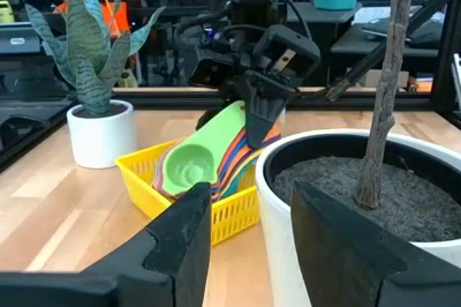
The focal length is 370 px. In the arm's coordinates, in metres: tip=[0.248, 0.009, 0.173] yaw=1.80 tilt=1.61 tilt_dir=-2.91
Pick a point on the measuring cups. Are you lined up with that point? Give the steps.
Measuring cups: at (211, 155)
Going straight down, the gripper lands: below the image
Offset right in the image ≈ -0.015 m
Offset up in the image ≈ 0.246 m
Image right, in the arm's axes = (cos(yaw), sin(yaw)) = (cos(1.80), sin(1.80)) = (-0.227, 0.974)
Image up, in the arm's axes = (-sin(yaw), cos(yaw)) = (-0.974, -0.227)
Move = offset right × image right + offset up × image up = -0.015 × (-0.227, 0.974) + 0.246 × (-0.974, -0.227) = (-0.236, -0.070) m
Goal = tip + move = (0.248, 0.009) + (-0.236, -0.070) = (0.012, -0.061) m
Distance to move = √((-0.236)² + (-0.070)²) = 0.246 m
Lined up (within 0.02 m)? 0.246 ≥ 0.02, so no
